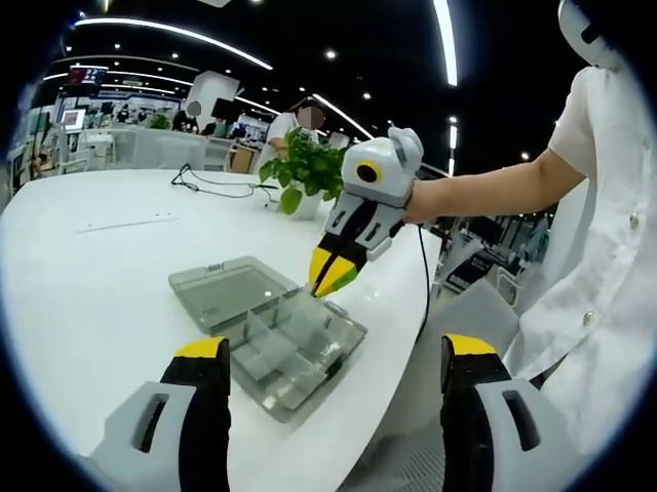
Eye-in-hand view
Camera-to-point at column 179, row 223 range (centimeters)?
41.3 cm.

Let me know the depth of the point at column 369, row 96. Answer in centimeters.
389.6 cm.

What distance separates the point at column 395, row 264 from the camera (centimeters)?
68.0 cm.

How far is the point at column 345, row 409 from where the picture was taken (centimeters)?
19.1 cm.

